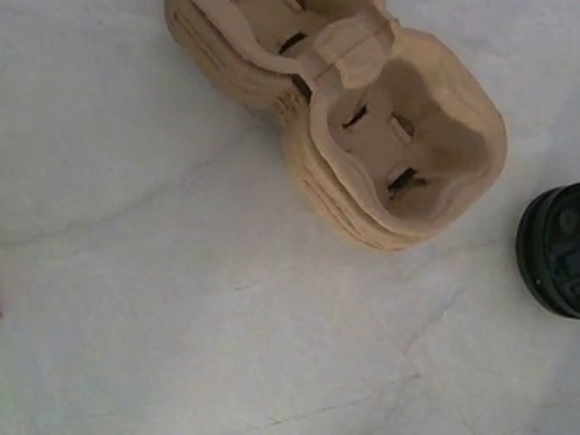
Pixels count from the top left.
The gripper backs away from the takeout coffee by moving to the left.
Relative to the takeout coffee, the tan two-cup cardboard carrier is on the left in the image.
the on-screen vertical direction for getting the tan two-cup cardboard carrier to the takeout coffee is down
